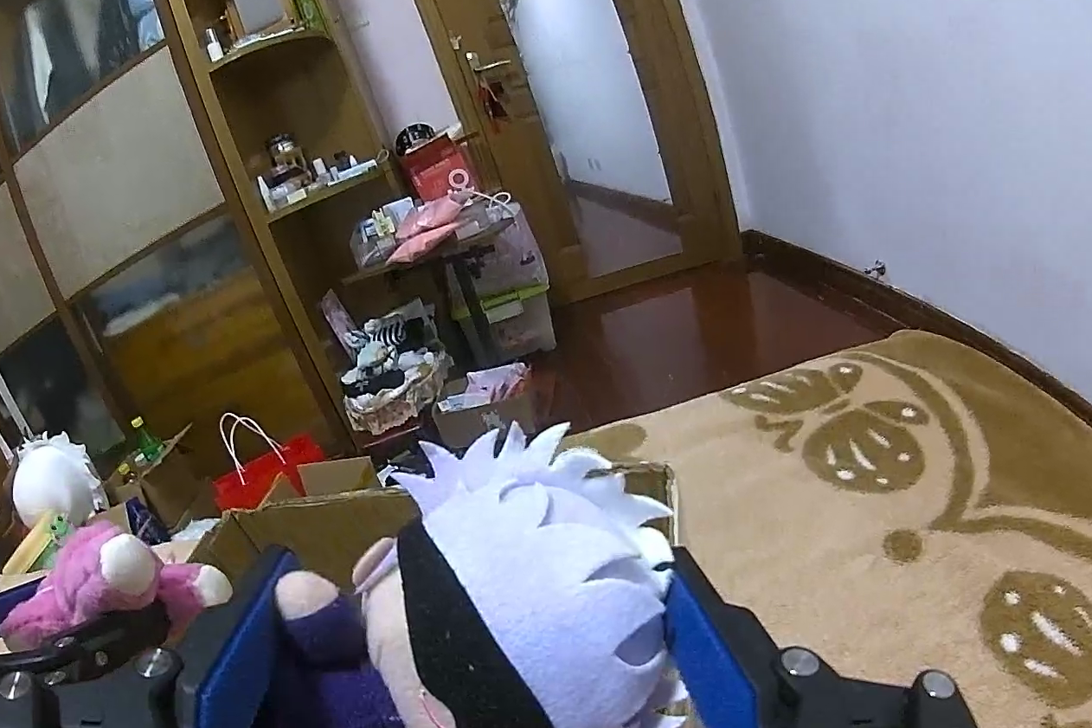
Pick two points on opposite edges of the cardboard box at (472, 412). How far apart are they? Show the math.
Physical span ~ 24.6 cm
Endpoints: (434, 419), (535, 401)
Apparent span = sqrt((535 - 434)**2 + (419 - 401)**2) = 103 px
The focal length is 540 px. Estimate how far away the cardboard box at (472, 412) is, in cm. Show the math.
Distance = focal length * physical span / apparent span = 540 * 24.6 / 103 = 129.0 cm
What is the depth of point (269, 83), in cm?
122.6
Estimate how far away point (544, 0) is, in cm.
147.5
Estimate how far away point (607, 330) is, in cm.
172.3
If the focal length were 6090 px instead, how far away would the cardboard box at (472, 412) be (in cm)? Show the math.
Distance = focal length * physical span / apparent span = 6090 * 24.6 / 103 = 1454.5 cm
